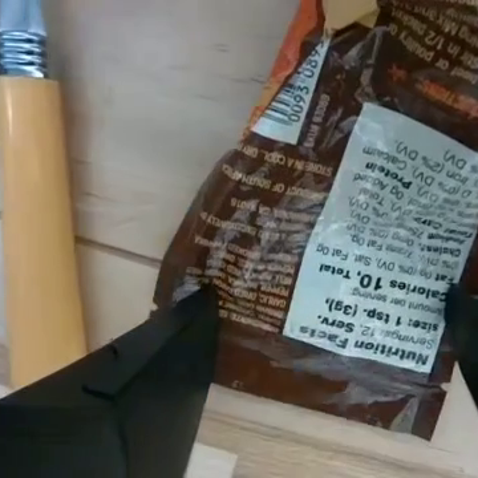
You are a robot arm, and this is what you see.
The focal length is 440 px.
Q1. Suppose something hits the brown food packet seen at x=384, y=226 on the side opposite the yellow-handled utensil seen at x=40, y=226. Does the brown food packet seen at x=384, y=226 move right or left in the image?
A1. left

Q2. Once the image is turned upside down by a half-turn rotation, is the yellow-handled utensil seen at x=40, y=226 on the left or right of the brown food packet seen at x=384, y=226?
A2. right

